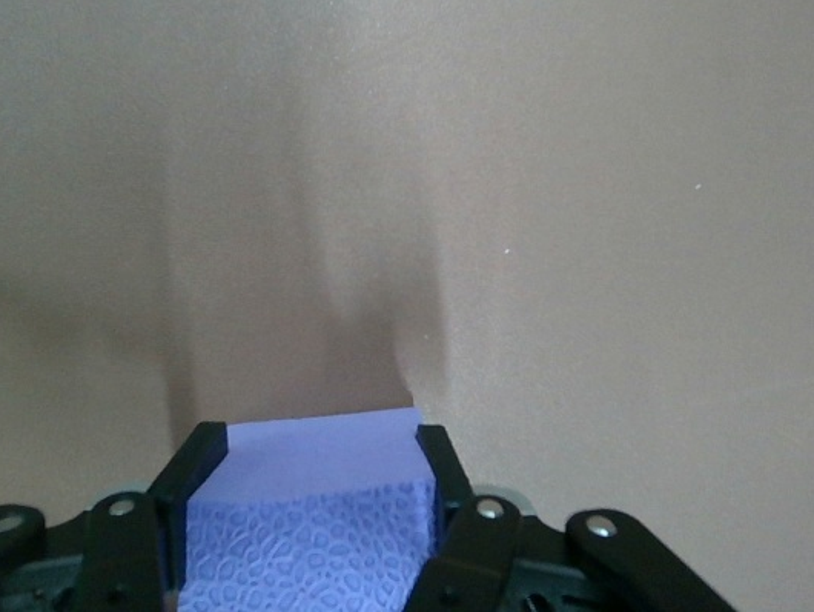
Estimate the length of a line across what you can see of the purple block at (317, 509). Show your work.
Physical size ≈ 5.5 cm
Endpoints: (177, 509), (436, 509)
Size in the image = 436 - 177 = 259 px
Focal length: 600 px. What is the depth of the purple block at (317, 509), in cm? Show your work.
Distance from the camera = focal length × physical size / size in the image = 600 × 5.5 / 259 = 12.7 cm
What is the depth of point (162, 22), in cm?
17.5
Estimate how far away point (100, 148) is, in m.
0.175
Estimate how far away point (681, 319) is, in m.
0.196
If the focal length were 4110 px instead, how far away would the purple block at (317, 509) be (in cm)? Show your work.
Distance from the camera = focal length × physical size / size in the image = 4110 × 5.5 / 259 = 87.3 cm
